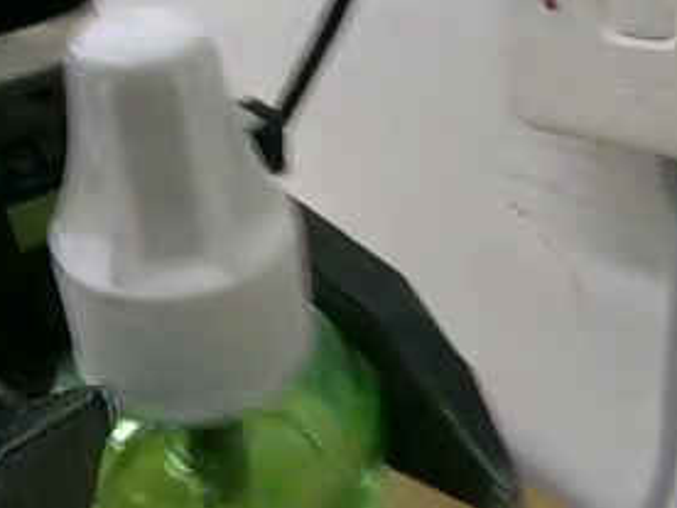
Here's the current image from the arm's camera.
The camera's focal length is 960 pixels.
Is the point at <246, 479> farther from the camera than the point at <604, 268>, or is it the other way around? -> point at <604, 268>
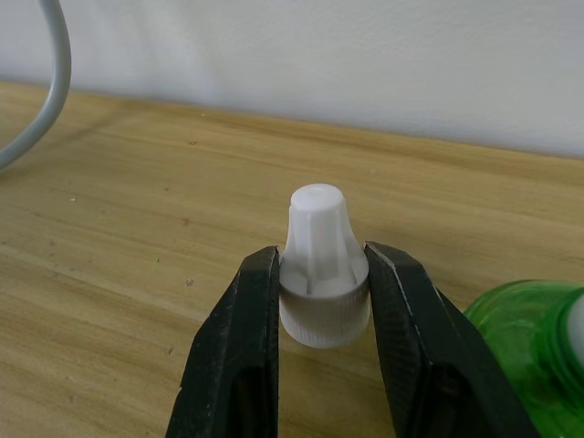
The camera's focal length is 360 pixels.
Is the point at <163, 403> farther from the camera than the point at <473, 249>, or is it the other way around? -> point at <473, 249>
